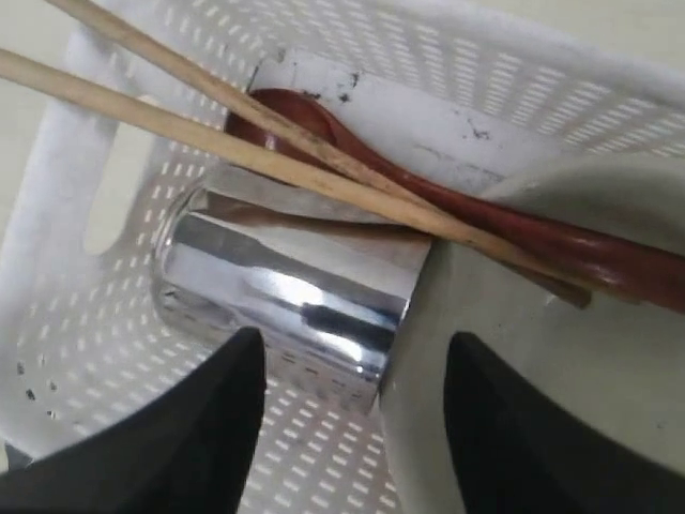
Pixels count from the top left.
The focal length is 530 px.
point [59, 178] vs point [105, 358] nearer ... Point [59, 178].
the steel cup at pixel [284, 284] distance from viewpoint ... 160 mm.
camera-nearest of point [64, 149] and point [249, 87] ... Point [64, 149].
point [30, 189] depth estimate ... 145 mm.
